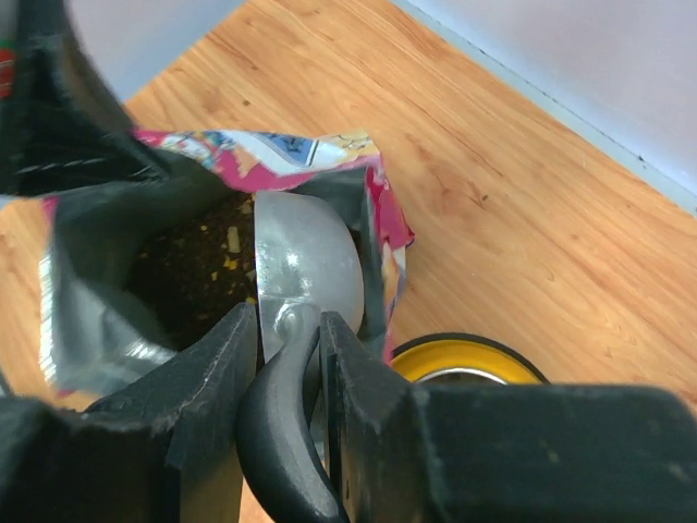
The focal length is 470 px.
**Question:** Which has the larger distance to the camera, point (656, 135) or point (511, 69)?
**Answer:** point (511, 69)

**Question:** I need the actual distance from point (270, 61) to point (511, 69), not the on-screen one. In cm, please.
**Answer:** 31.4 cm

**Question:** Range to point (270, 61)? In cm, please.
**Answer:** 63.7 cm

